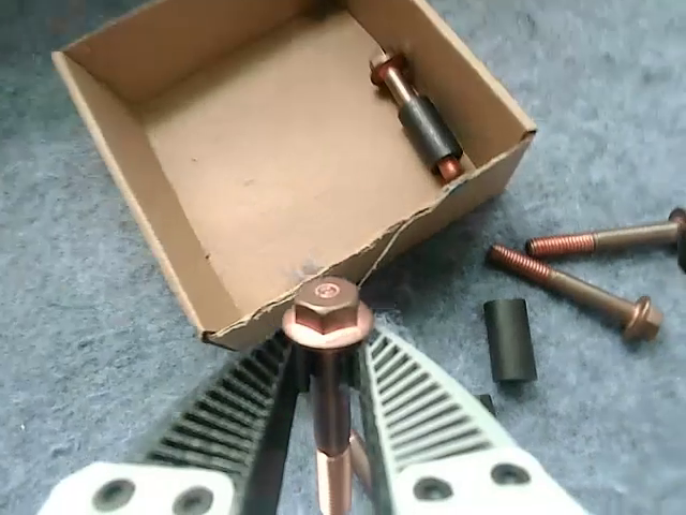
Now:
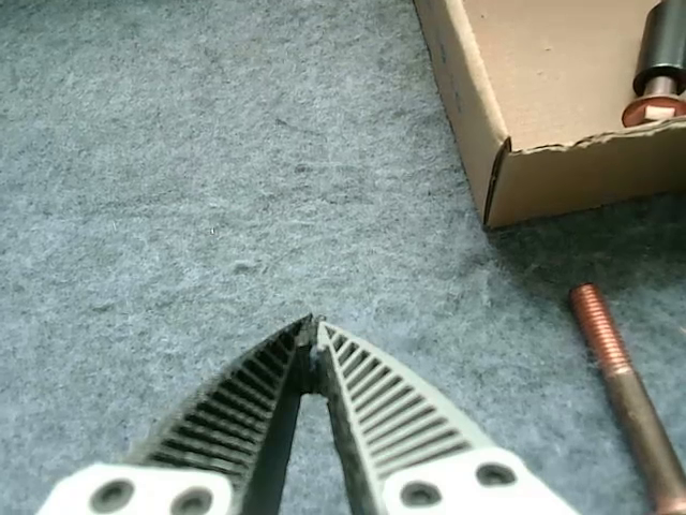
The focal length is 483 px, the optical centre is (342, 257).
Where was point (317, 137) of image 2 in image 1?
[89, 310]
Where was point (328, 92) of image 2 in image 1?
[86, 264]
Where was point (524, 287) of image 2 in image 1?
hidden
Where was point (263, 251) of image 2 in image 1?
[72, 430]
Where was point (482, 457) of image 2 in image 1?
on the gripper
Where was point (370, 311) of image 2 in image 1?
hidden
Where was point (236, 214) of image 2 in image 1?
[39, 402]
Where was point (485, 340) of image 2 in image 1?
hidden
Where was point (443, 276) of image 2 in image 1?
hidden
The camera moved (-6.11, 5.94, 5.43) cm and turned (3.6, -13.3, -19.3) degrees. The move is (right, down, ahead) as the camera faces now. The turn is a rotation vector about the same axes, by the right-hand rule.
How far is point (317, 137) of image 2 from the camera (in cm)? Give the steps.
Same point in image 1: (89, 310)
Lens distortion: small
Corrected for the turn = (89, 310) rotated by (-3.6, 13.3, 19.3) degrees = (208, 273)
Parallax in y = 273 - 137 = 136 px
Pixels from centre = 273 - 257 = 16 px
Depth = (focal length · move down - pixels from centre · move ahead) / parallax = (483 · 5.94 - 16 · 5.43) / 136 = (2869.02 - 86.88) / 136 = 2782.14 / 136 = 20.5 cm
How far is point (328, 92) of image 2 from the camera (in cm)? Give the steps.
Same point in image 1: (86, 264)
Lens distortion: small
Corrected for the turn = (86, 264) rotated by (-3.6, 13.3, 19.3) degrees = (220, 232)
Parallax in y = 232 - 92 = 140 px
Pixels from centre = 232 - 257 = -25 px
Depth = (focal length · move down - pixels from centre · move ahead) / parallax = (483 · 5.94 - (-25) · 5.43) / 140 = (2869.02 - (-135.75)) / 140 = 3004.77 / 140 = 21.5 cm
